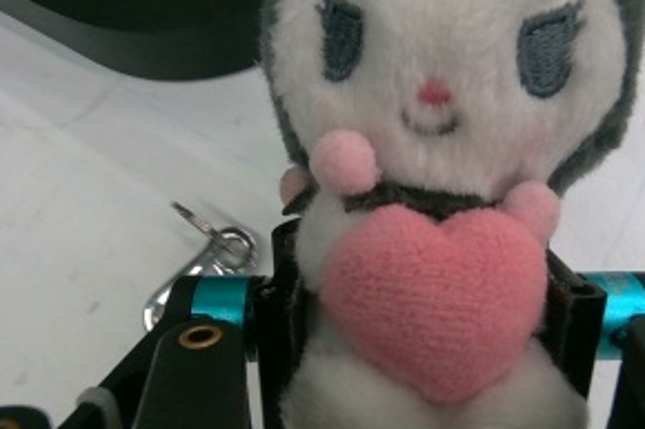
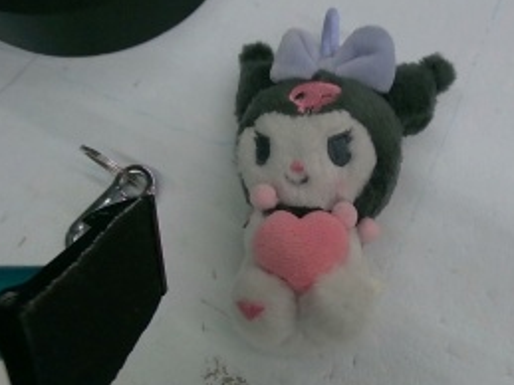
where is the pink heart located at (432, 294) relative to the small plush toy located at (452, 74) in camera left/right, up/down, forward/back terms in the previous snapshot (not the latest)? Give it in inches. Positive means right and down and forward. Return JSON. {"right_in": -0.1, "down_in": 1.2, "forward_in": 0.0}
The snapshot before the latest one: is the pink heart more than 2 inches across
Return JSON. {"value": false}
